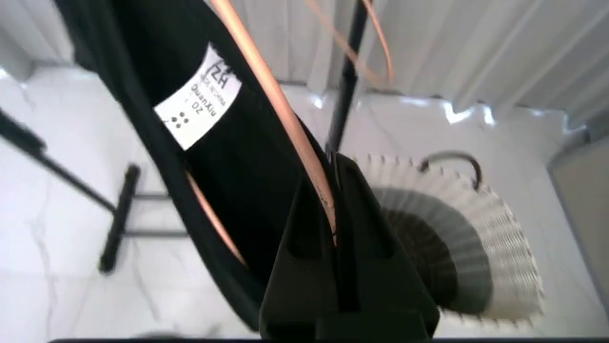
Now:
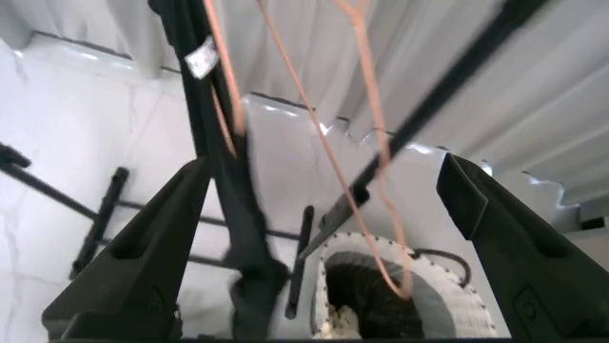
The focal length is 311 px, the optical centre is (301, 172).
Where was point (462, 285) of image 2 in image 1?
[476, 187]
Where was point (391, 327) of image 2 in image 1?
[420, 266]
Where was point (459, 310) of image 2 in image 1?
[479, 217]
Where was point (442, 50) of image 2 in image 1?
out of view
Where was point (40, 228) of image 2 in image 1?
[65, 232]
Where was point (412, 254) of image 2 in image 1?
[419, 168]
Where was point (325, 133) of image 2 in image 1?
[320, 104]
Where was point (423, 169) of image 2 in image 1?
[422, 119]
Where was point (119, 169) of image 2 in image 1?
[131, 167]
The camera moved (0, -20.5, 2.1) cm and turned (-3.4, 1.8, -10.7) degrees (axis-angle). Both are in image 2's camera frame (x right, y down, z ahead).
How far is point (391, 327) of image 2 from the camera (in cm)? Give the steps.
In image 1: (420, 266)
Lens distortion: small
Corrected for the turn = (420, 266) rotated by (3.4, -1.8, 10.7) degrees = (390, 264)
Parallax in y = 264 − 327 = -63 px
Pixels from centre = 264 − 172 = 92 px
Depth = (focal length × move down − pixels from centre × move ahead) / parallax = (311 × (-20.5) − 92 × 2.1) / (-63) = (-6375.5 − 193.2) / (-63) = -6568.7 / (-63) = 104.3 cm
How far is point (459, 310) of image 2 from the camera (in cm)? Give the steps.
In image 1: (479, 217)
Lens distortion: small
Corrected for the turn = (479, 217) rotated by (3.4, -1.8, 10.7) degrees = (455, 228)
Parallax in y = 228 − 310 = -82 px
Pixels from centre = 228 − 172 = 56 px
Depth = (focal length × move down − pixels from centre × move ahead) / parallax = (311 × (-20.5) − 56 × 2.1) / (-82) = (-6375.5 − 117.6) / (-82) = -6493.1 / (-82) = 79.2 cm
